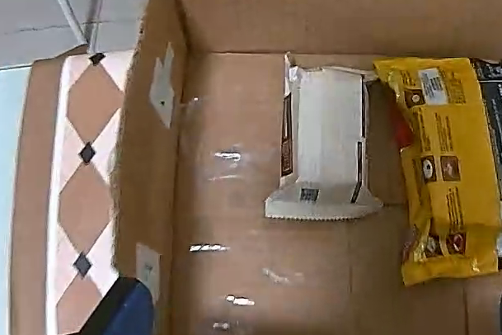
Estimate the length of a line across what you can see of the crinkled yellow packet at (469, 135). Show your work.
Real size ≈ 14.9 cm
Opposite edges: (459, 58), (487, 273)
Size in pixels = √((487 − 459)² + (273 − 58)²) = 217 px
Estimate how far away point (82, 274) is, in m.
0.309
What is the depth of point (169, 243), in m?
0.302
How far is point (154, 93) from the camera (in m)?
0.283
